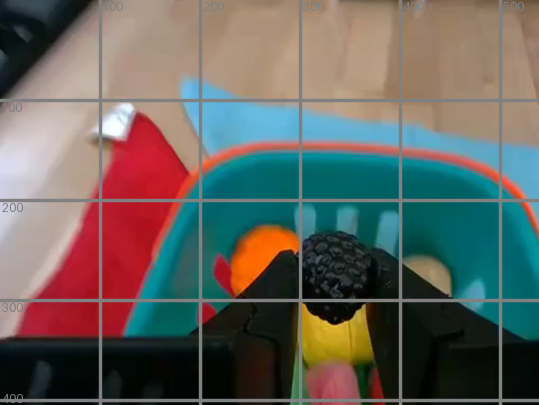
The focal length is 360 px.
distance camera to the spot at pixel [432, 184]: 18.3 cm
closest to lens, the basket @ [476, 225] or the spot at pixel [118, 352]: the spot at pixel [118, 352]
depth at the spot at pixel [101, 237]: 28.6 cm
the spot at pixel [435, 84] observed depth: 34.6 cm
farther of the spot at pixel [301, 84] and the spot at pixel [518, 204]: the spot at pixel [301, 84]
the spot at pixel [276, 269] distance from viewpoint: 8.9 cm
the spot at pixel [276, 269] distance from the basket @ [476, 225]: 13.4 cm
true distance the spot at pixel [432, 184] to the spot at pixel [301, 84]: 22.1 cm
